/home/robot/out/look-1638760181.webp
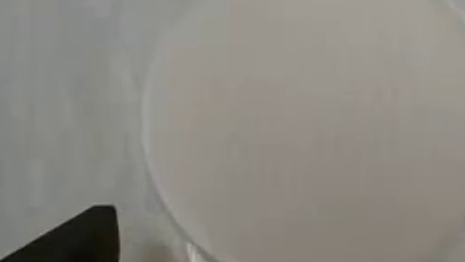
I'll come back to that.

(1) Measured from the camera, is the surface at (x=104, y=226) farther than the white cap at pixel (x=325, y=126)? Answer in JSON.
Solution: {"answer": true}
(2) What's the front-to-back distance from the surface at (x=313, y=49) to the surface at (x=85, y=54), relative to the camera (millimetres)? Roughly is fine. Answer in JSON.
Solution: {"answer_mm": 78}
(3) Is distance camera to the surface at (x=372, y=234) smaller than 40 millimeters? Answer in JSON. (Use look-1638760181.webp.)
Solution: {"answer": false}
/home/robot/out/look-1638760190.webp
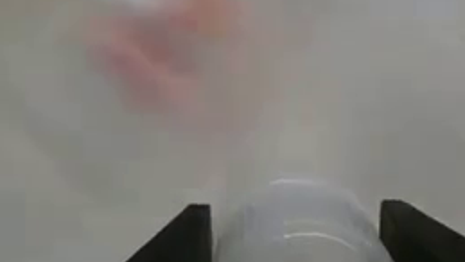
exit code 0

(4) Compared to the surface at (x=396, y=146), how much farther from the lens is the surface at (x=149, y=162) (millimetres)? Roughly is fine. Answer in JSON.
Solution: {"answer_mm": 33}
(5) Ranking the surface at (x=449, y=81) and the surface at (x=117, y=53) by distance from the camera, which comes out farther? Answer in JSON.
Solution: {"answer": "surface at (x=117, y=53)"}
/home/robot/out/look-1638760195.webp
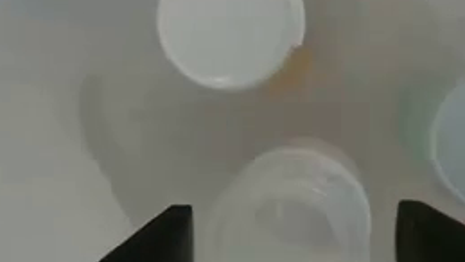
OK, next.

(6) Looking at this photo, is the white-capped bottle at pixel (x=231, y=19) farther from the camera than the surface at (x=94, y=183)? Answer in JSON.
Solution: {"answer": false}
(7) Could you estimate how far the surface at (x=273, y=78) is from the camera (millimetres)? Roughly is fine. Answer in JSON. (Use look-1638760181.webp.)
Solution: {"answer_mm": 78}
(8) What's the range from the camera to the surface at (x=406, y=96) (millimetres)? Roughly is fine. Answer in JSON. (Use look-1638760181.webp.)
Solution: {"answer_mm": 77}
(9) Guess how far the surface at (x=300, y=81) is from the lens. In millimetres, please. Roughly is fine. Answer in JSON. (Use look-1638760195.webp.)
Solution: {"answer_mm": 171}
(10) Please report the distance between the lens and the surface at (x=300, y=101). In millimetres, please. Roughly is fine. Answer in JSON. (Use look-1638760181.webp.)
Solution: {"answer_mm": 78}
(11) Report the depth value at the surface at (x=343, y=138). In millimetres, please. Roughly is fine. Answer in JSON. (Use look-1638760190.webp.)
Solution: {"answer_mm": 212}
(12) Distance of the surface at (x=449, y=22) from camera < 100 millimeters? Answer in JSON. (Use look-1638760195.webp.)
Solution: {"answer": false}
